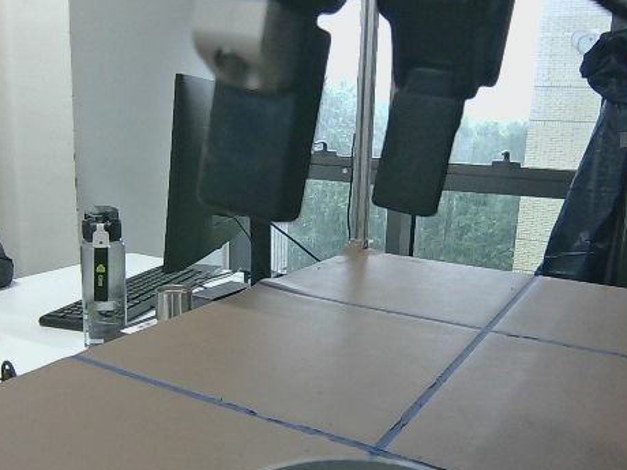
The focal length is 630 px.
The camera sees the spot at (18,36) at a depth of 90.9 in.
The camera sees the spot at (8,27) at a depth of 91.3 in.
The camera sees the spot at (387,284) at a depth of 45.2 in.
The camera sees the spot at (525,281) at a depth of 47.6 in.
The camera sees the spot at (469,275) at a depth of 48.4 in.
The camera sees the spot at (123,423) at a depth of 23.4 in.
